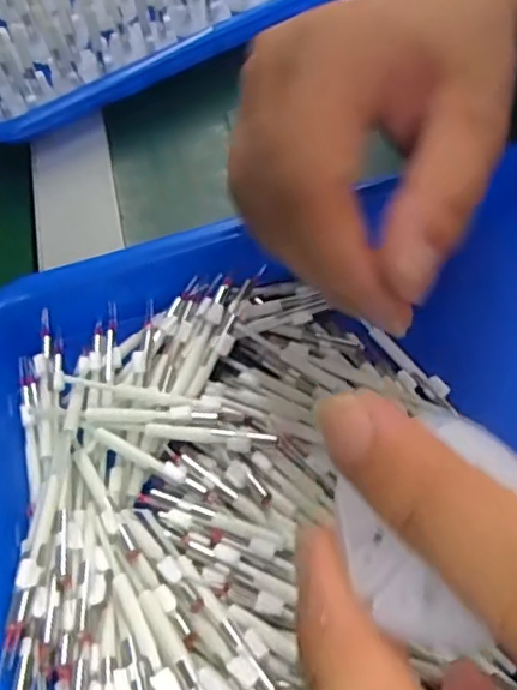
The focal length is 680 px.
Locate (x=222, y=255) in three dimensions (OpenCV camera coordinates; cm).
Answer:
(-1.5, -3.8, 28.2)

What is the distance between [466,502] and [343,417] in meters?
0.03

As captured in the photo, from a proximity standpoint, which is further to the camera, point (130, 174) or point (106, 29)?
point (106, 29)

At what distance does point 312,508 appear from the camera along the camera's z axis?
0.23m

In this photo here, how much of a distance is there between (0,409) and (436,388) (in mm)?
165

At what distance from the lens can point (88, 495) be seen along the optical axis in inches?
9.65

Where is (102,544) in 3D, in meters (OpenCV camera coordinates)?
(-0.049, 0.061, 0.229)

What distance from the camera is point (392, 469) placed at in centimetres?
11.9

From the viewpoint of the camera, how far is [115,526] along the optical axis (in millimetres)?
229

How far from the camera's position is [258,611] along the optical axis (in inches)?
8.33

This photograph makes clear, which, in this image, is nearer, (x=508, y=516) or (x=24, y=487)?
(x=508, y=516)

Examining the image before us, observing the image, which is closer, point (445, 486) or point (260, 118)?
point (445, 486)

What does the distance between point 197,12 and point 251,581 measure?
316 mm

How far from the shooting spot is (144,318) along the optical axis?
0.29 meters

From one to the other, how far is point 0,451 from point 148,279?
0.08 m

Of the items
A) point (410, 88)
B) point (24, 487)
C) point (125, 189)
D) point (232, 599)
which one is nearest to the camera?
point (410, 88)

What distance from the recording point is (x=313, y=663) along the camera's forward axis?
0.422ft

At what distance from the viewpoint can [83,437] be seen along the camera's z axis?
255 mm

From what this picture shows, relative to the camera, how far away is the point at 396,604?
0.13m

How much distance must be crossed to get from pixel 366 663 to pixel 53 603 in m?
0.12

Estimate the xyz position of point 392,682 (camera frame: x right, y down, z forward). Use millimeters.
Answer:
(23, 55, 124)

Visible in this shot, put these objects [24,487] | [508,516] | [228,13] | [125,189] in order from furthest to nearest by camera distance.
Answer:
[228,13] > [125,189] > [24,487] > [508,516]
